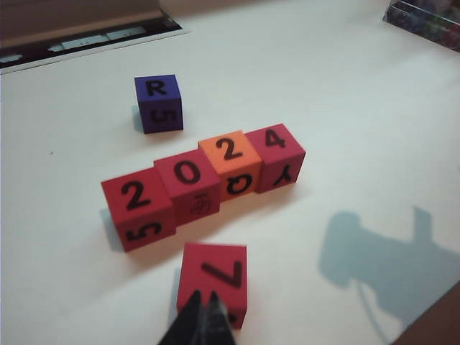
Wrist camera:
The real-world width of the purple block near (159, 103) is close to 5.0 centimeters.
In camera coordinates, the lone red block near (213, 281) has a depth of 24.3 centimeters.
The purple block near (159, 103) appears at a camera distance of 38.5 centimeters.
